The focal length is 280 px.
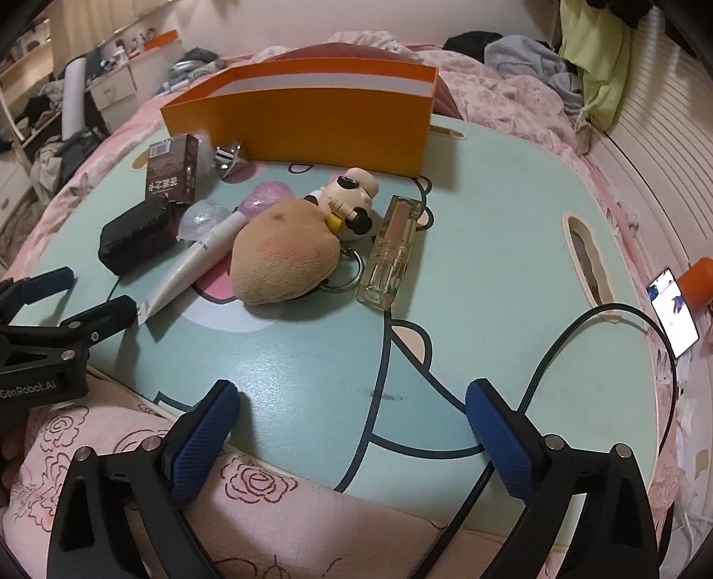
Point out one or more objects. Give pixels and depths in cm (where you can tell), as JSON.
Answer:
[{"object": "black cable", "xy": [560, 343]}, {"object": "clear bottle", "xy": [391, 252]}, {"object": "phone", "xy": [671, 312]}, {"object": "tan plush", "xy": [283, 252], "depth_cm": 11.5}]

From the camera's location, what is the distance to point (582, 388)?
11.0 cm

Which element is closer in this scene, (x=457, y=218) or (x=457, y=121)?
(x=457, y=218)

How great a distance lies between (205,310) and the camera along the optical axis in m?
0.13

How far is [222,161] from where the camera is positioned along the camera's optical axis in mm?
193

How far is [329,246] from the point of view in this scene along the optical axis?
0.12 m

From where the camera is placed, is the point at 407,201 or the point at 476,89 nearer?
the point at 407,201

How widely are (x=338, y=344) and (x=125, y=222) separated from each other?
16.2 centimetres

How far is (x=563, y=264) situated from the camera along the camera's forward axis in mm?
157

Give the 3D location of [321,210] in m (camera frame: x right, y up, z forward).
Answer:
(-0.017, 0.039, 0.136)

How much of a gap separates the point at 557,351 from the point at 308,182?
19.4 centimetres

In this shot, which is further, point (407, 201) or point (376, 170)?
point (376, 170)

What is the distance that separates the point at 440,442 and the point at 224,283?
0.13 m

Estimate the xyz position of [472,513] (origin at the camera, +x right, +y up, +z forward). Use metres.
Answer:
(0.048, -0.090, 0.081)

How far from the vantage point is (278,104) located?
0.543 ft

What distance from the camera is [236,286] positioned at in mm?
122

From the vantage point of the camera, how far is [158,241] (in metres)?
0.15

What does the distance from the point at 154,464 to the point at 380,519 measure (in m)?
0.08
